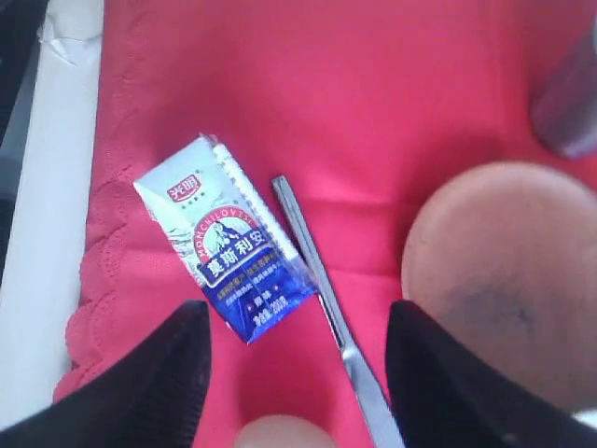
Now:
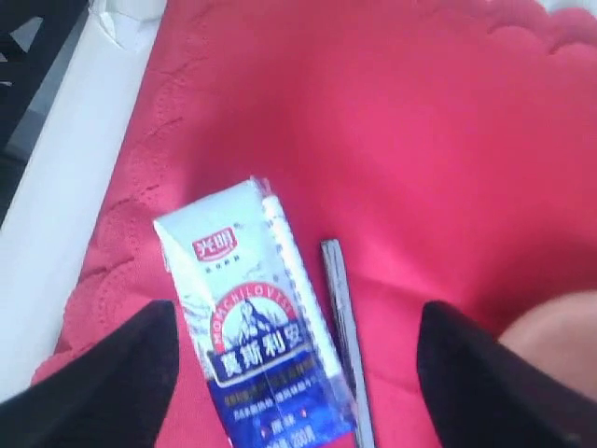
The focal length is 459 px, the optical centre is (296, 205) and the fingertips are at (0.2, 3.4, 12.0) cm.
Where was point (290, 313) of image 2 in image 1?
[252, 223]
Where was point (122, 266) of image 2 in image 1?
[117, 231]
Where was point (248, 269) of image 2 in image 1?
[213, 199]
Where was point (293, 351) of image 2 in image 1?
[259, 247]
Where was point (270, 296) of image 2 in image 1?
[234, 214]
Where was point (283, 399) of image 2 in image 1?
[258, 281]
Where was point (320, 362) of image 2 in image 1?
[281, 252]
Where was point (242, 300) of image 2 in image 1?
[214, 222]
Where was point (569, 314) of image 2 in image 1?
[468, 187]
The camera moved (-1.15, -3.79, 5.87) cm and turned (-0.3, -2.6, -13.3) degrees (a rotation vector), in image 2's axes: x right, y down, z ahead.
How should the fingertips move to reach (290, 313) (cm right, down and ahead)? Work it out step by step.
Match in image 1: (252, 223)
Lens distortion: small
Without the rotation = (252, 223) rotated by (0.3, 2.6, 13.3) degrees = (270, 212)
Disparity in y = 212 - 313 = -101 px
Pixels from centre = 212 - 205 = 7 px
Depth = (focal length × move down - pixels from centre × move ahead) / disparity = (459 × (-3.79) - 7 × 5.87) / (-101) = (-1739.61 - 41.09) / (-101) = -1780.7 / (-101) = 17.6 cm
Right of the camera = (x - centre x) × depth / focal length = (290 - 296) × 17.6 / 459 = -0.2 cm
Down from the camera = (y - centre y) × depth / focal length = (313 - 205) × 17.6 / 459 = 4.1 cm
Offset = (right, down, depth) - fingertips = (-0.2, 4.1, 17.6) - (0.2, 3.4, 12.0) = (-0.4, 0.7, 5.6) cm
Between the fingers? no
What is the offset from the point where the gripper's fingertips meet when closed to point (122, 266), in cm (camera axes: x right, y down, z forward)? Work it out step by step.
Match in image 1: (117, 231)
Lens distortion: small
Without the rotation = (117, 231) rotated by (0.3, 2.6, 13.3) degrees = (140, 189)
Disparity in y = 189 - 266 = -77 px
Pixels from centre = 189 - 205 = -16 px
Depth = (focal length × move down - pixels from centre × move ahead) / disparity = (459 × (-3.79) - (-16) × 5.87) / (-77) = (-1739.61 - (-93.92)) / (-77) = -1645.69 / (-77) = 21.4 cm
Right of the camera = (x - centre x) × depth / focal length = (122 - 296) × 21.4 / 459 = -8.1 cm
Down from the camera = (y - centre y) × depth / focal length = (266 - 205) × 21.4 / 459 = 2.8 cm
Offset = (right, down, depth) - fingertips = (-8.1, 2.8, 21.4) - (0.2, 3.4, 12.0) = (-8.3, -0.6, 9.4) cm
Between the fingers? no
